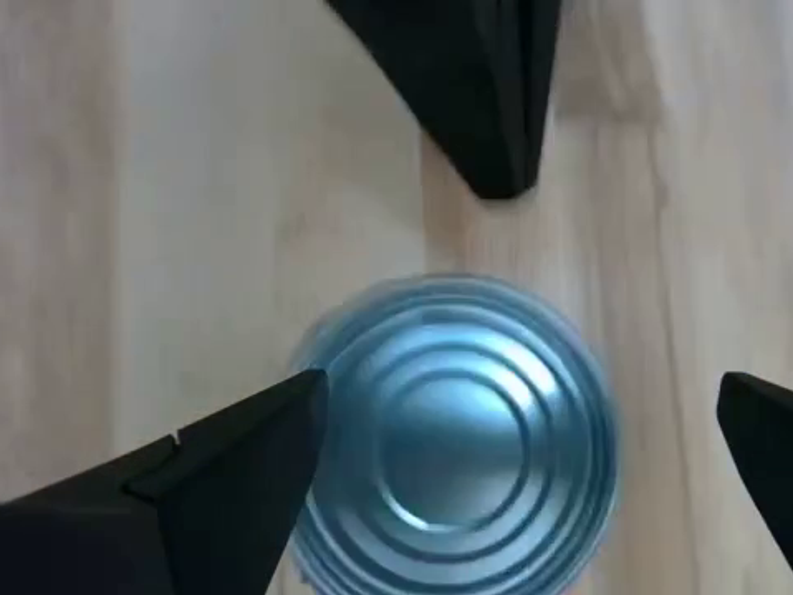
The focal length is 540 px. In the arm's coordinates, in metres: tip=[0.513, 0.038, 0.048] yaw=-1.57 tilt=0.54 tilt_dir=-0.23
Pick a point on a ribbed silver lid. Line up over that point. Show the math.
Ribbed silver lid: pixel (451, 438)
Spot straight below the gripper: (508, 393)
Gap right in the image ~ -0.014 m
Gap up in the image ~ -0.010 m
Image right, in the arm's axes = (cos(yaw), sin(yaw)) = (cos(-1.57), sin(-1.57)) = (0.001, -1.000)
Image up, in the arm's axes = (-sin(yaw), cos(yaw)) = (1.000, 0.001)
Move = gap right * image right + gap up * image up = -0.014 * (0.001, -1.000) + (-0.010) * (1.000, 0.001) = (-0.010, 0.014) m
Target = tip + move = (0.513, 0.038) + (-0.010, 0.014) = (0.503, 0.052) m
Distance to move = sqrt((-0.010)**2 + 0.014**2) = 0.017 m
Lined up before the move (within 0.02 m)? 0.017 < 0.02, so yes
